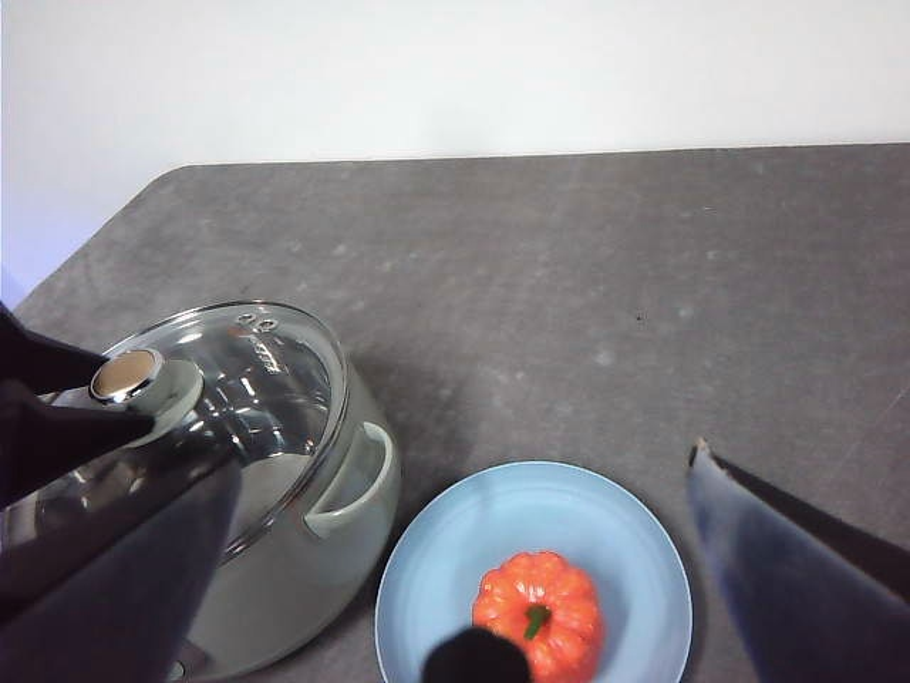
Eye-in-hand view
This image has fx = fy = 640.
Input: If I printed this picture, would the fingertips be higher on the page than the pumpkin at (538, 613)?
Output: Yes.
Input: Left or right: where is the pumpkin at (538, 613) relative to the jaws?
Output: Right.
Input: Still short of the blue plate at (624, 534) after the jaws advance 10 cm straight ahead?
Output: Yes.
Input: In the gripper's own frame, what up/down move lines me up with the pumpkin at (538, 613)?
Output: Down: 20.4 cm.
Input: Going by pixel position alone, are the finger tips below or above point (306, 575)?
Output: Above.
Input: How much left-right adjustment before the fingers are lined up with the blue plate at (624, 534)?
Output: Right: 10.9 cm.
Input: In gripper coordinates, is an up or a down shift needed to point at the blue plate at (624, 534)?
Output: Down.
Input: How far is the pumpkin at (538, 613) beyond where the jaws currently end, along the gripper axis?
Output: 16.8 cm.
